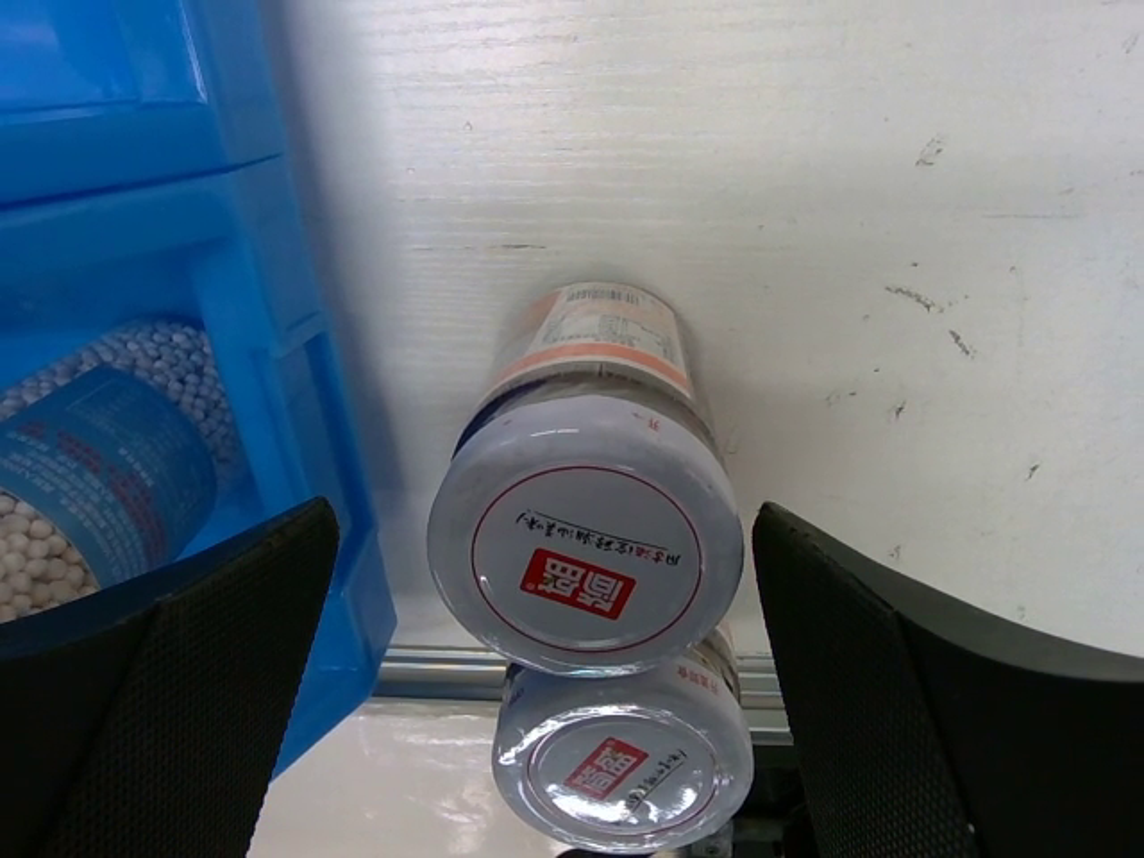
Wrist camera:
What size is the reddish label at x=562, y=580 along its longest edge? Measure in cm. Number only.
2.0
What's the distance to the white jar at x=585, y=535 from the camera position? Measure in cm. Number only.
13.1
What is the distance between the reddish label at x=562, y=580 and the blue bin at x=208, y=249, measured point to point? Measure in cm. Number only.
10.2
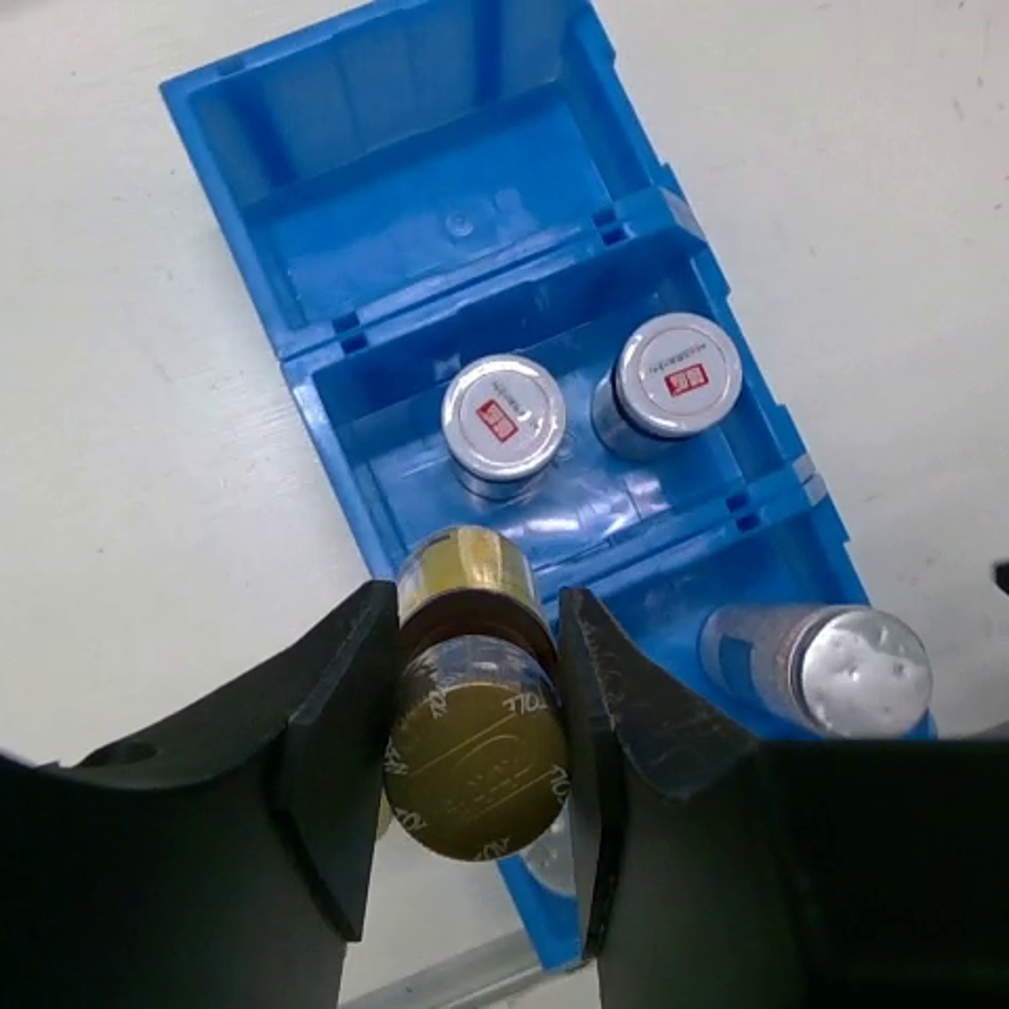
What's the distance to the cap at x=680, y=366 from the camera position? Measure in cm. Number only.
40.8
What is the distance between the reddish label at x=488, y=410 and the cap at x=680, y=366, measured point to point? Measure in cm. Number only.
9.7
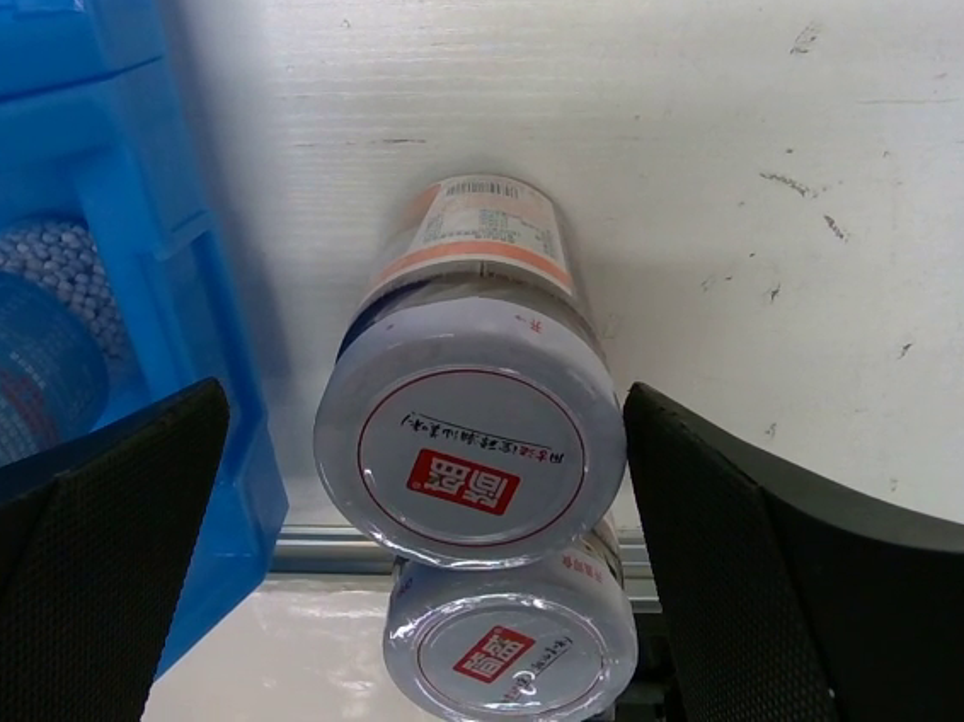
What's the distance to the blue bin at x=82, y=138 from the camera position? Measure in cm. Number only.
13.5
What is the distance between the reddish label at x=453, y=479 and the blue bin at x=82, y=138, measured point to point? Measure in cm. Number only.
10.2
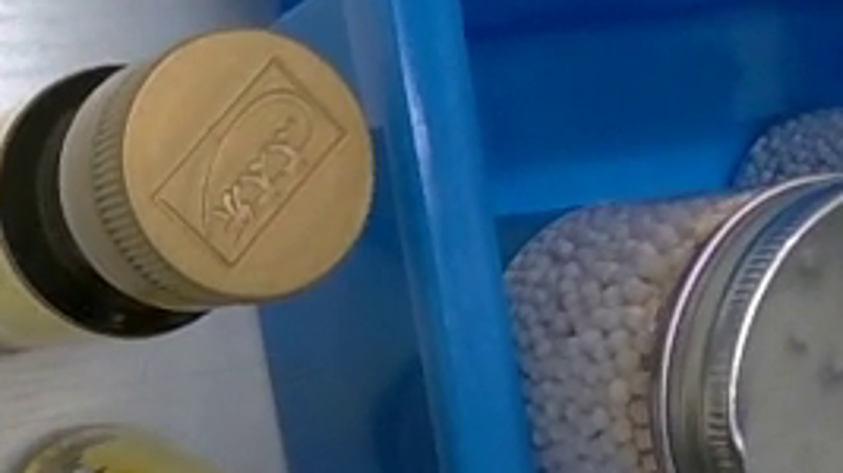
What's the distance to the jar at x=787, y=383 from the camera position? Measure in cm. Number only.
15.2
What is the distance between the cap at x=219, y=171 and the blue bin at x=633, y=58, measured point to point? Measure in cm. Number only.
22.5
